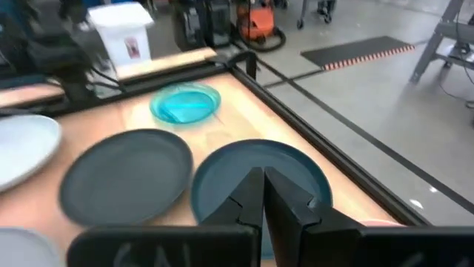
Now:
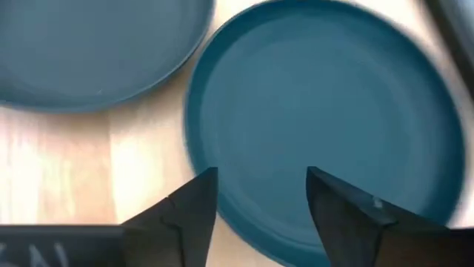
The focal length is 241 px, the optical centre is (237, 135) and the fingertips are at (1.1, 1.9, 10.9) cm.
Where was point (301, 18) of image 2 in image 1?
[243, 146]
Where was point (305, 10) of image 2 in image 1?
[245, 143]
